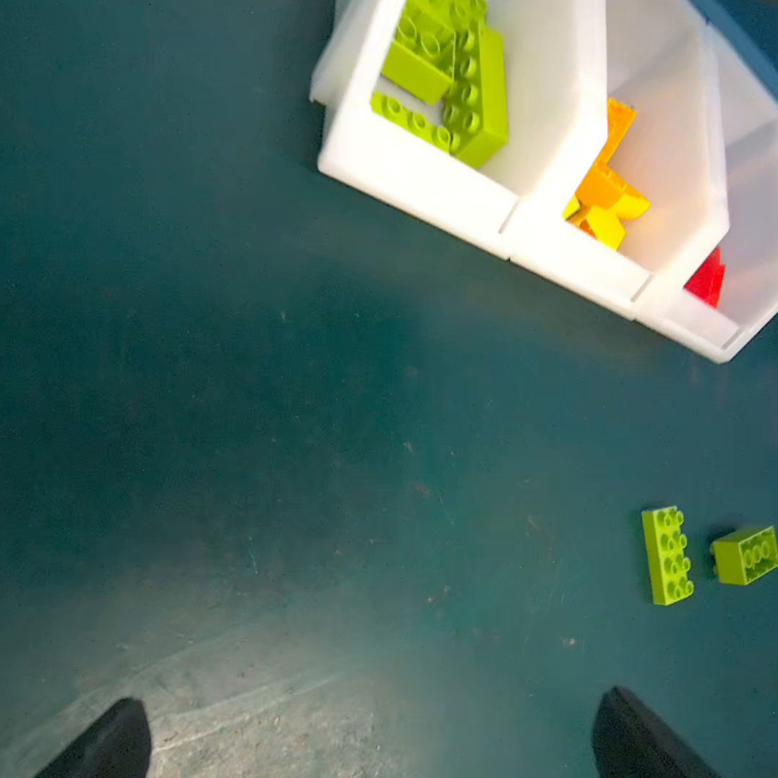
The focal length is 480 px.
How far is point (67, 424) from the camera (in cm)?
18.0
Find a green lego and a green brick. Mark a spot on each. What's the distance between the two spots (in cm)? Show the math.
Green lego: at (667, 543), depth ≈ 34.7 cm
Green brick: at (473, 109), depth ≈ 26.9 cm
Offset in the image plane ≈ 28.7 cm
Depth offset = 34.7 − 26.9 = 7.8 cm
Total distance = √(offset in the image plane² + depth offset²) = √(28.7² + 7.8²) = 29.7 cm
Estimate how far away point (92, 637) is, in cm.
17.7
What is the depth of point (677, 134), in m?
0.315
